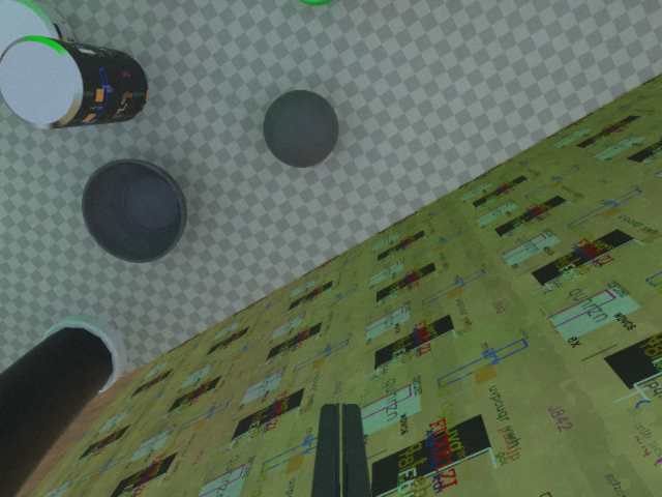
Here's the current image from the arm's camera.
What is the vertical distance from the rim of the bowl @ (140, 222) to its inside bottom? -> 0.044 m
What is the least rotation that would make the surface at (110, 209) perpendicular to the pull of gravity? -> 61°
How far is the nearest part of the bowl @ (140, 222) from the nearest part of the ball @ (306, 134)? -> 0.091 m
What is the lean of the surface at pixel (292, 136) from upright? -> 82°
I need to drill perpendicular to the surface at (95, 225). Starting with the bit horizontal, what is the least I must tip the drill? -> 12°
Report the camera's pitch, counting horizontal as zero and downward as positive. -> 73°
